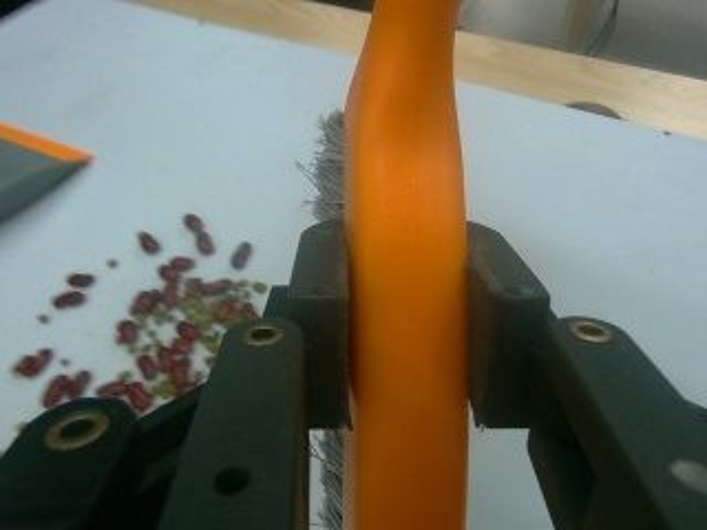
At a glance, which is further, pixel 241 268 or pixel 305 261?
pixel 241 268

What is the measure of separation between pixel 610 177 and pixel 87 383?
0.31m

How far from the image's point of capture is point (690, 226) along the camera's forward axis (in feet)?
0.86

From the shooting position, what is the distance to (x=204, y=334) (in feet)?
0.81

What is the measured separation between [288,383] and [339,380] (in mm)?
16

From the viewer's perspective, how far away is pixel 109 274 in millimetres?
279

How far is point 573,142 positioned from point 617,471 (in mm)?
301

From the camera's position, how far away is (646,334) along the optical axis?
0.743ft

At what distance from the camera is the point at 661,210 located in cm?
27.0

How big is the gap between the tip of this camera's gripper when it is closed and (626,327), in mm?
170

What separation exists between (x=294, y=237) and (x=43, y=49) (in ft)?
1.16

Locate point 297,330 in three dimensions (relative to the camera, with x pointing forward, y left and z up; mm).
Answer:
(73, 8, -10)

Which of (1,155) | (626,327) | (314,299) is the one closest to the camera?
(314,299)

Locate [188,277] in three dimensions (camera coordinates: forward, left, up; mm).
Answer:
(272, 92, -7)

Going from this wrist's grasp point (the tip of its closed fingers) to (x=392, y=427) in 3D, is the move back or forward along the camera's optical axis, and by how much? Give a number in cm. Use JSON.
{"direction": "back", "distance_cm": 3.0}

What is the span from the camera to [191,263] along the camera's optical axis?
277mm

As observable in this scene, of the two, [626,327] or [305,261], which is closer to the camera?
[305,261]

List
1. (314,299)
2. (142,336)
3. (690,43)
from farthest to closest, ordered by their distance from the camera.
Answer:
(690,43)
(142,336)
(314,299)

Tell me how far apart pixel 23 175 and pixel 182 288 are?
136 millimetres

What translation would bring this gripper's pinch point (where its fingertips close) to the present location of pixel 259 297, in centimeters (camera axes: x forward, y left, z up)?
(14.7, 6.1, -1.1)

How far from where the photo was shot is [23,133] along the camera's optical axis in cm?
36.8

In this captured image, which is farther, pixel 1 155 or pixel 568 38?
pixel 568 38

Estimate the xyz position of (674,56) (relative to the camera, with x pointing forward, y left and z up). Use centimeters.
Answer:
(134.6, -92.0, 59.8)

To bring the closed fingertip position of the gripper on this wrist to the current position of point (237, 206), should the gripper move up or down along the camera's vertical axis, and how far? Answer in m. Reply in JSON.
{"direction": "up", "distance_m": 0.043}

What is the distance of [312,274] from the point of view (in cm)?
8.1

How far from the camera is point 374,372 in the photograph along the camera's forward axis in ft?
0.27

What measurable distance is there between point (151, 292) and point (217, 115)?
158 millimetres
